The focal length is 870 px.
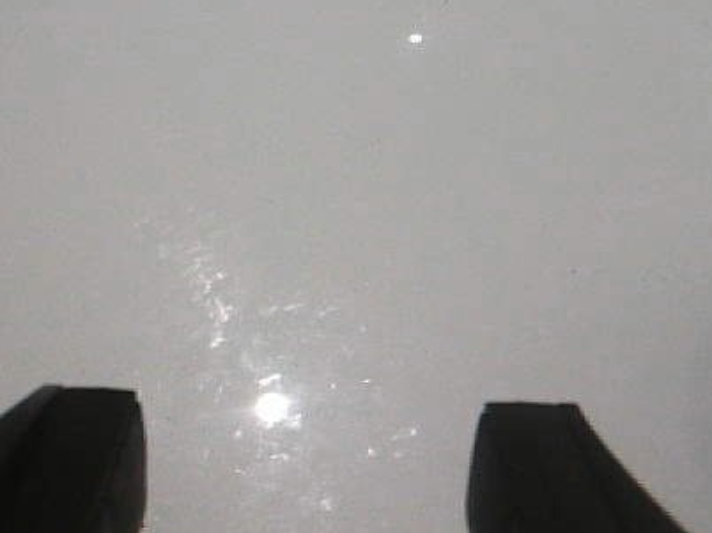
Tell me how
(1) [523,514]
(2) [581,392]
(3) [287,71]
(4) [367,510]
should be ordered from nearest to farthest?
1. (1) [523,514]
2. (4) [367,510]
3. (2) [581,392]
4. (3) [287,71]

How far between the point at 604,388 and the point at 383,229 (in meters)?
0.137

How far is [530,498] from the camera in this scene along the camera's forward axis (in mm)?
95

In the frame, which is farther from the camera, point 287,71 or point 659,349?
point 287,71

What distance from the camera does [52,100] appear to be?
0.536m

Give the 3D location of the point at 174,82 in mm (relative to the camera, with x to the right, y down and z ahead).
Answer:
(-115, -117, 544)

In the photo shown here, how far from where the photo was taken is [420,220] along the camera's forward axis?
18.28 inches

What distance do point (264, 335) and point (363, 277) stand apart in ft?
0.196

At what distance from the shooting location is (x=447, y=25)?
572 millimetres

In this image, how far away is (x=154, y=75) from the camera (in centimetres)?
54.9

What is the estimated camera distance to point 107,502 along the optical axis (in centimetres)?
9.3

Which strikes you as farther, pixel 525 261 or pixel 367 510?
pixel 525 261

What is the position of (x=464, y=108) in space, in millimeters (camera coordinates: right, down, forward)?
(65, -94, 519)

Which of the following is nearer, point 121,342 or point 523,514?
point 523,514

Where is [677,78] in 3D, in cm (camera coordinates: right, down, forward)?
(19.1, -11.2, 53.0)

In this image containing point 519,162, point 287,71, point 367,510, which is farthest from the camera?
point 287,71

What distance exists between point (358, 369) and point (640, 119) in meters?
0.232

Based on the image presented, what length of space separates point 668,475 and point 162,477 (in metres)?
0.213

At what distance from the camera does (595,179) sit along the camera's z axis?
1.574 ft

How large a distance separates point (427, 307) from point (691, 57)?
25.2 cm

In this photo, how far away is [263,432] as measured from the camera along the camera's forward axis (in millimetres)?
386

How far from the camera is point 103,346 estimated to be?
0.417m

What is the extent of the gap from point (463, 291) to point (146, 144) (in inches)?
8.26
